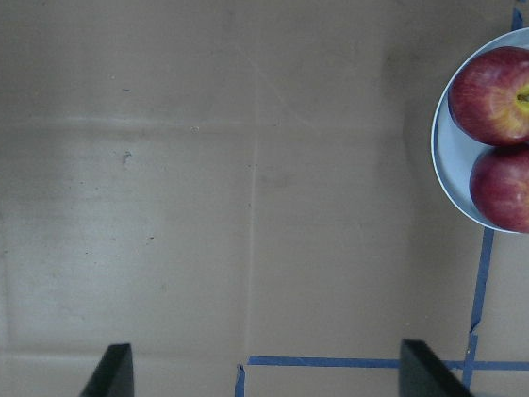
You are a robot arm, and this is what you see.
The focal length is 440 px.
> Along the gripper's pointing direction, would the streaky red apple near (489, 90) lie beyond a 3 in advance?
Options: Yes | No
Yes
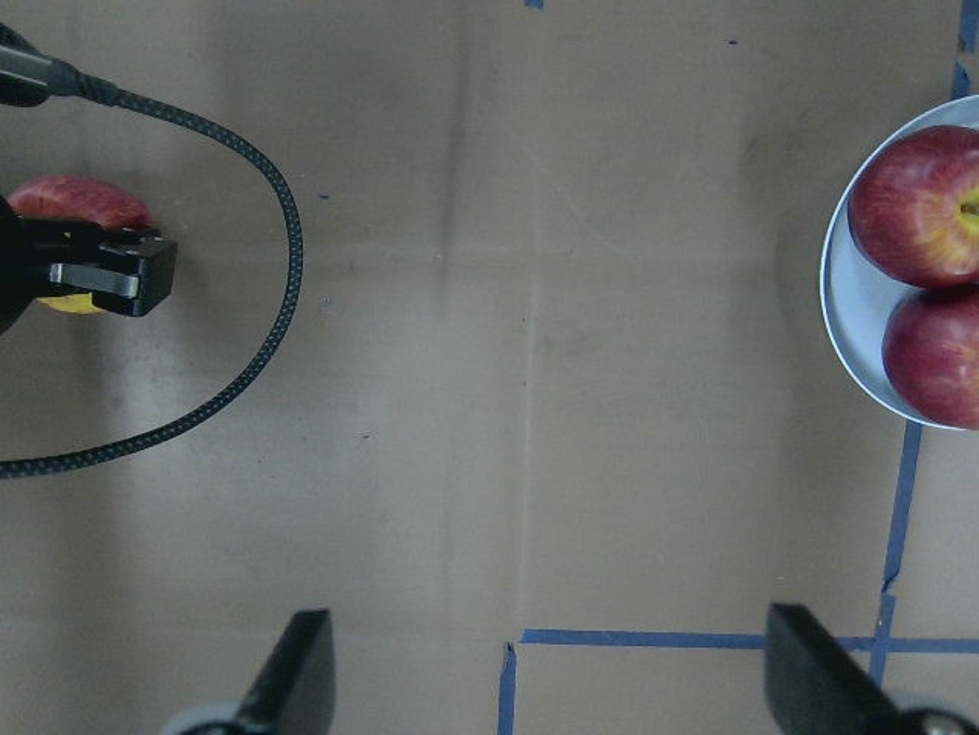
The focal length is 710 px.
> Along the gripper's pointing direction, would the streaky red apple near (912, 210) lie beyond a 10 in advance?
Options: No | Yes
No
